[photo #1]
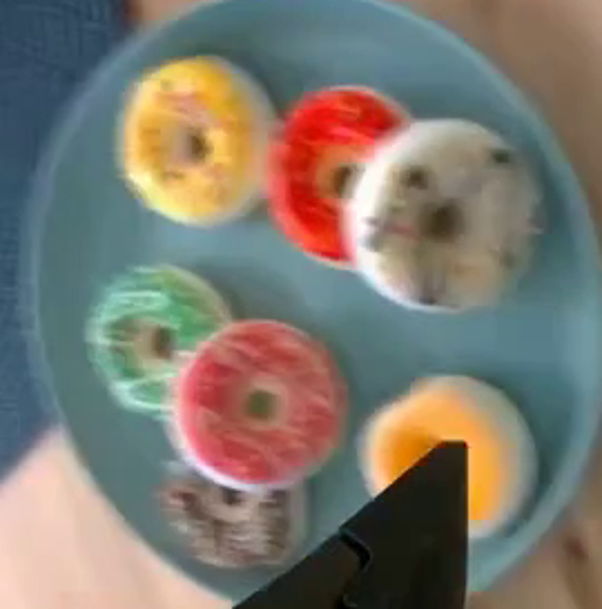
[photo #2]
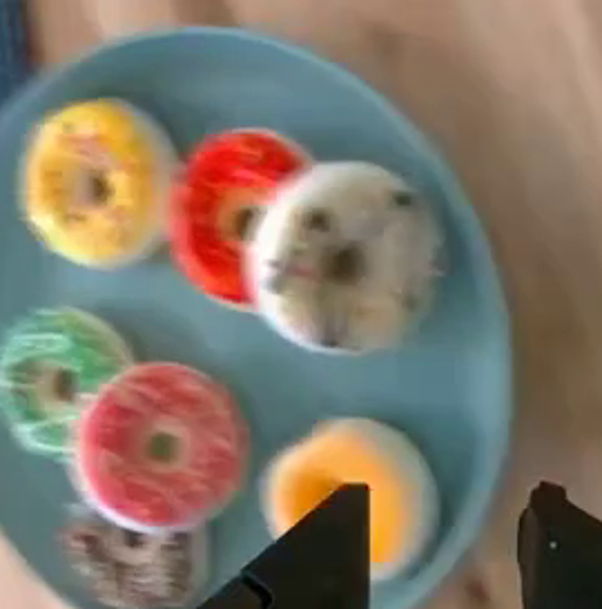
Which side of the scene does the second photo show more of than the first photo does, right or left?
right

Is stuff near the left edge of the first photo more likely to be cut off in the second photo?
yes

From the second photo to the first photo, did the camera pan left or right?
left

